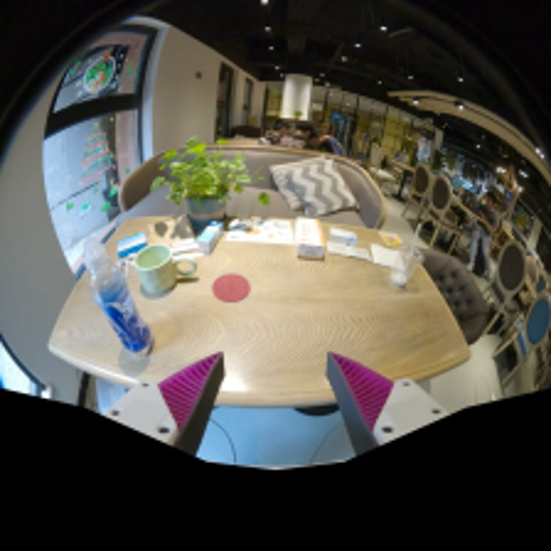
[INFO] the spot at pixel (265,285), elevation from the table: 0.0 centimeters
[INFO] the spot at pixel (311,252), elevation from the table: 1.7 centimeters
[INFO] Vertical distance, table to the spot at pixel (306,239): 4.5 centimeters
